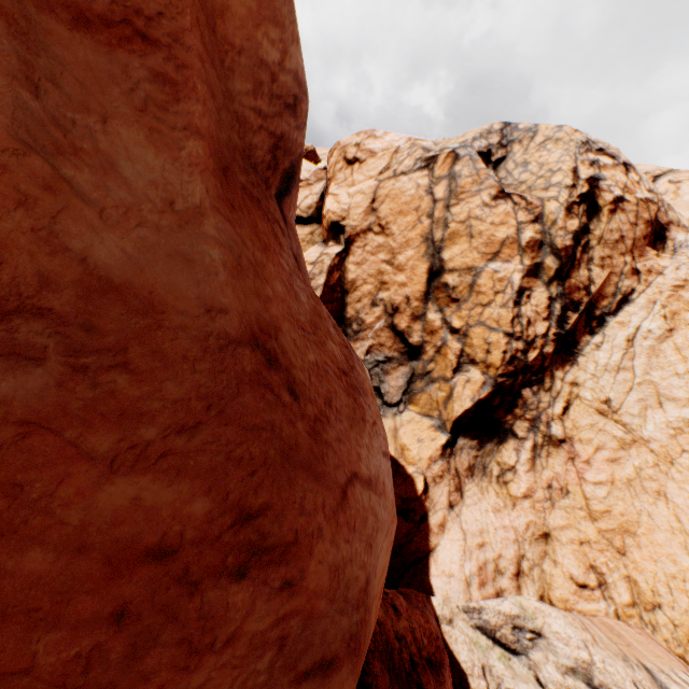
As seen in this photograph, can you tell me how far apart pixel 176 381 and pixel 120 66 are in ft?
4.59

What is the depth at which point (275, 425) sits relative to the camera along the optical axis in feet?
6.02

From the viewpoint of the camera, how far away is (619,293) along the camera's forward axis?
59.5 feet

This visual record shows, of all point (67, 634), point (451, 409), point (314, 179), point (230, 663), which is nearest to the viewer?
point (67, 634)

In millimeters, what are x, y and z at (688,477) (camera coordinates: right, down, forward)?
(15803, 6109, 15828)

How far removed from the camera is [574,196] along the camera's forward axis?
1714cm

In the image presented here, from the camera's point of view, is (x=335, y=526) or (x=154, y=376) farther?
(x=335, y=526)

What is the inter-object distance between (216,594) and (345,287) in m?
19.7

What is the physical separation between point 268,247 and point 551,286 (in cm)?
1849

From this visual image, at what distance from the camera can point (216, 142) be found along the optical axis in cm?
204

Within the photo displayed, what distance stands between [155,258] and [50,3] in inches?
38.1

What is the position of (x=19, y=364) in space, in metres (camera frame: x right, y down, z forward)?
(-1.05, 0.06, 1.12)

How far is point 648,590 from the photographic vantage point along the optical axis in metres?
14.4

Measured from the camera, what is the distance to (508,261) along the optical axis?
16.8m

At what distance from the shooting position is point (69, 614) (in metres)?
1.15

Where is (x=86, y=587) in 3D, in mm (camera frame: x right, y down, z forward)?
(-890, 838, 1189)

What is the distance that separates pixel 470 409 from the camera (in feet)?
55.8

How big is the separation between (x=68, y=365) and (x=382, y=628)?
11510 millimetres

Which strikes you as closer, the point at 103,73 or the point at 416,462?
the point at 103,73

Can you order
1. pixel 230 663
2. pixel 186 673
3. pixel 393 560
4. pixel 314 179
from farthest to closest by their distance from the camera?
pixel 314 179
pixel 393 560
pixel 230 663
pixel 186 673

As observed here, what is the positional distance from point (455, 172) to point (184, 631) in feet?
68.3

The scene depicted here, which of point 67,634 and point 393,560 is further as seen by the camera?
point 393,560

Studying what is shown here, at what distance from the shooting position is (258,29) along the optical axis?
2229 millimetres
